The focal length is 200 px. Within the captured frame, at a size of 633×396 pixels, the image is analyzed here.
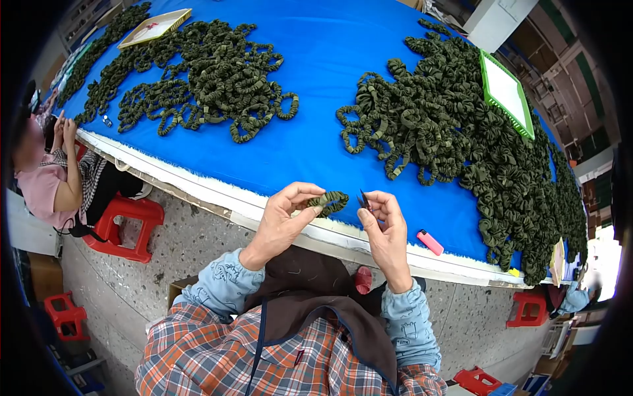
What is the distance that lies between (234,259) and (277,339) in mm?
138

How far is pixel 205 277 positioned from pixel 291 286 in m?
0.243

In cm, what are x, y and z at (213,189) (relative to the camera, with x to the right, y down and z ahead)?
(-20.7, -0.9, 36.5)

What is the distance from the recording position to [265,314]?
238 millimetres

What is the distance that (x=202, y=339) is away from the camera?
0.153 metres

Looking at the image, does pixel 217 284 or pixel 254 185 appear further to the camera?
pixel 254 185

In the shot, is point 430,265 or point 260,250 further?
point 430,265

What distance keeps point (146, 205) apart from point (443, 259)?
1442mm

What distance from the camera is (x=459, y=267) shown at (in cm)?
38.9

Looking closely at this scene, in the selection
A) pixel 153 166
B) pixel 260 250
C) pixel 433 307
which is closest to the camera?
pixel 260 250

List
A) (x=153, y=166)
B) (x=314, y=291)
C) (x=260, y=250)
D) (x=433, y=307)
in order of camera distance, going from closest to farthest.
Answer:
(x=260, y=250) → (x=153, y=166) → (x=314, y=291) → (x=433, y=307)

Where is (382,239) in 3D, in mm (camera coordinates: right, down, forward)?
(91, 65, 271)

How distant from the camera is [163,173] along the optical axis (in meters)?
0.352

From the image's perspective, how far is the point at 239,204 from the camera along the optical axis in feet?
1.193

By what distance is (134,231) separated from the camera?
0.995 meters

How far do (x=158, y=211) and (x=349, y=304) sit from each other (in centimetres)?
129.4

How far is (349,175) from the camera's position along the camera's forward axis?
415mm

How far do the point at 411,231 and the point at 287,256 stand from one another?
32.2 centimetres

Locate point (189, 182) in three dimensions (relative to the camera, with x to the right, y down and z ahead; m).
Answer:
(-0.267, -0.023, 0.361)

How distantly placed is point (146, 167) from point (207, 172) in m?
0.183

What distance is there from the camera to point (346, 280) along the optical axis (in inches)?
23.60

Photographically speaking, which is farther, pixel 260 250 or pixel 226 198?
pixel 226 198

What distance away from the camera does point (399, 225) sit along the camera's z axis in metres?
0.271
